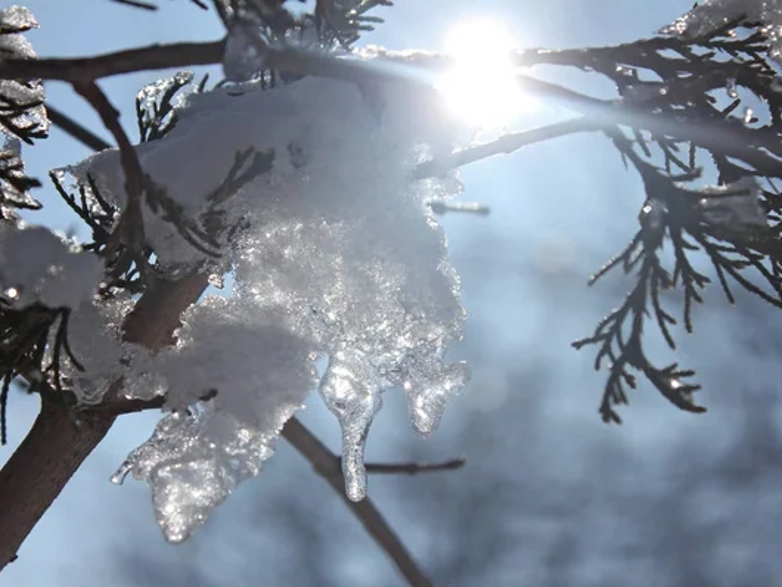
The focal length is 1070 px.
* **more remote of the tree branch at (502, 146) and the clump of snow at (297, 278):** the clump of snow
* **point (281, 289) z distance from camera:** 34 cm
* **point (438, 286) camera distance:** 33 cm
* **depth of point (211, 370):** 31 cm
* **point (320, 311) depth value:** 34 cm
